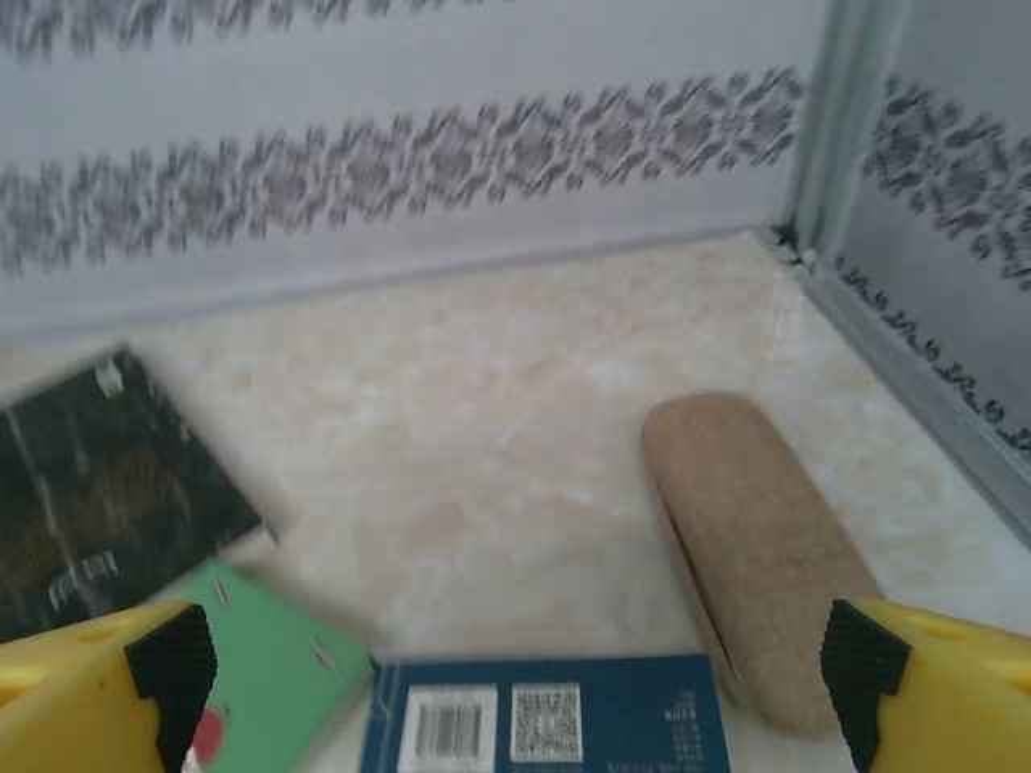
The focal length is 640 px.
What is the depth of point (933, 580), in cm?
26.4
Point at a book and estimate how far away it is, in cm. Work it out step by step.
Position in the image: (588, 715)
Edge pixels: (371, 714), (719, 714)
Apparent span = 719 - 371 = 348 px
Actual span ≈ 12.6 cm
Distance = focal length × actual span / apparent span = 640 × 12.6 / 348 = 23.2 cm
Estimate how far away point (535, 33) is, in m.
0.408
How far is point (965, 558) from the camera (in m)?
0.270
